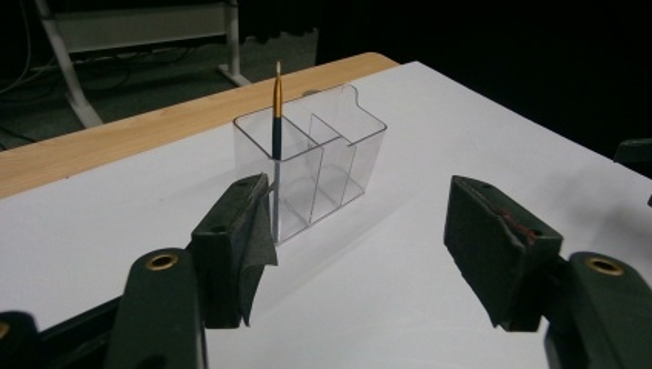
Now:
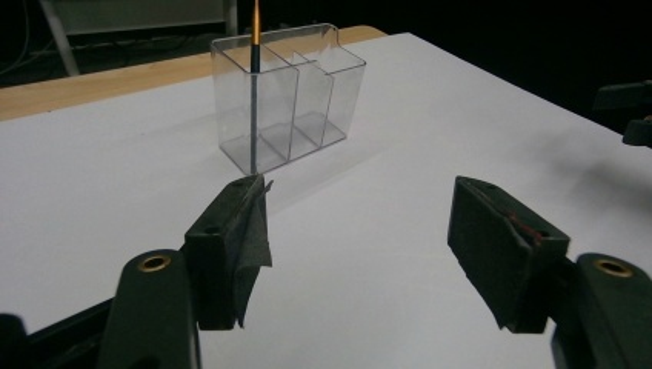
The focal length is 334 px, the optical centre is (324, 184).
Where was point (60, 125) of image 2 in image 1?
[79, 193]
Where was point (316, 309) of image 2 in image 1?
out of view
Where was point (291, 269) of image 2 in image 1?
[320, 354]
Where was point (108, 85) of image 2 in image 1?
[121, 137]
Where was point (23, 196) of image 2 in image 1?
[48, 282]
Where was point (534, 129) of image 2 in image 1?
[549, 171]
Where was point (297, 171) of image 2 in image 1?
[318, 235]
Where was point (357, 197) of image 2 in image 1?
[380, 263]
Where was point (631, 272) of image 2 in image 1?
on the gripper
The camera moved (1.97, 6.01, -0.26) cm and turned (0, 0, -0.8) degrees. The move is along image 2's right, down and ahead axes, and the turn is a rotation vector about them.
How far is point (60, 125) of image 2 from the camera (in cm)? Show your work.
Match in image 1: (79, 193)
Lens distortion: small
Corrected for the turn = (79, 193) rotated by (0, 0, 0.8) degrees = (79, 190)
Parallax in y = 190 - 125 = 65 px
Pixels from centre = 190 - 184 = 6 px
Depth = (focal length * move down - pixels from centre * move ahead) / parallax = (334 * 6.01 - 6 * (-0.26)) / 65 = (2007.34 - (-1.56)) / 65 = 2008.9 / 65 = 30.9 cm
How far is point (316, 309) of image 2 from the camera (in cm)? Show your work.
Match in image 1: out of view, so can't triangulate
Estimated depth: about 22.1 cm
